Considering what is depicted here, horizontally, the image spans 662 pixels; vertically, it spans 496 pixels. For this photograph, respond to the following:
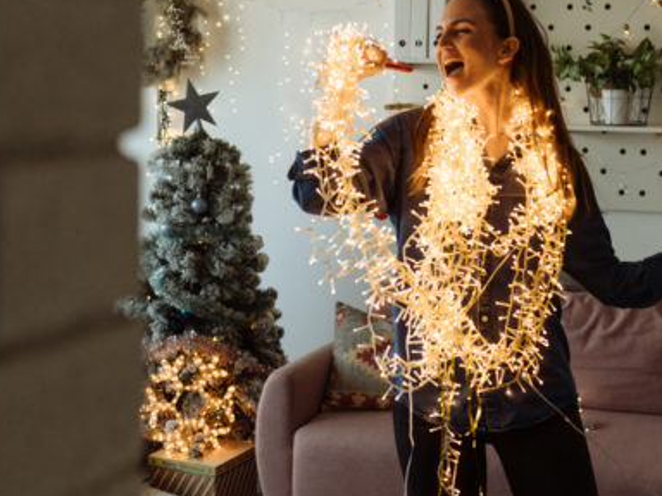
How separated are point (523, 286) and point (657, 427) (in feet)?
5.92

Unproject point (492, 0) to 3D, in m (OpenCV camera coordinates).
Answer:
(0.32, -0.48, 1.98)

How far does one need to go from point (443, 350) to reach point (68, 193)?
1506 millimetres

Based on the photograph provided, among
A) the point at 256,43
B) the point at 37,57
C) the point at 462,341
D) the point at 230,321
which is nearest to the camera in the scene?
the point at 37,57

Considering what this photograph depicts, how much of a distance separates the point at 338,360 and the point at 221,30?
1850mm

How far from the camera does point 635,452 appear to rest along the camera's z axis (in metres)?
3.28

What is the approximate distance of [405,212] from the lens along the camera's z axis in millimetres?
2036

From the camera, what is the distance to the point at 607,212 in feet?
14.1

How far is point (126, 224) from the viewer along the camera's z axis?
18.6 inches

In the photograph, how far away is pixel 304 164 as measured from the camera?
6.48 feet

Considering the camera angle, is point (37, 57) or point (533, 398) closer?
point (37, 57)

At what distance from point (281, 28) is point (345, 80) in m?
2.92

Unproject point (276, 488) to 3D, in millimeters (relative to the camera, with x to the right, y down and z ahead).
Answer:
(-174, 815, 3654)

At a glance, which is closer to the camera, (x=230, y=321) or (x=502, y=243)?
(x=502, y=243)

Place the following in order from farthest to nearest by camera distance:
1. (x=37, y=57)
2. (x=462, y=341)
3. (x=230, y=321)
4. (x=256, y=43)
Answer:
(x=256, y=43) → (x=230, y=321) → (x=462, y=341) → (x=37, y=57)

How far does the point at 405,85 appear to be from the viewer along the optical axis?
4564 millimetres

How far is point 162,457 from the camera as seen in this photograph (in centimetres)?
383

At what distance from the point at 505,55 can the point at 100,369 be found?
5.44 feet

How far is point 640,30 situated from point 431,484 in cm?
274

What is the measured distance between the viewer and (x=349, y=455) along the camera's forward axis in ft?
11.5

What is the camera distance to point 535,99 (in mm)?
2048

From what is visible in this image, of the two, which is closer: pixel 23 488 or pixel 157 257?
pixel 23 488

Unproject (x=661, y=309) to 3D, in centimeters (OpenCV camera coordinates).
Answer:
(123, 23, 378)
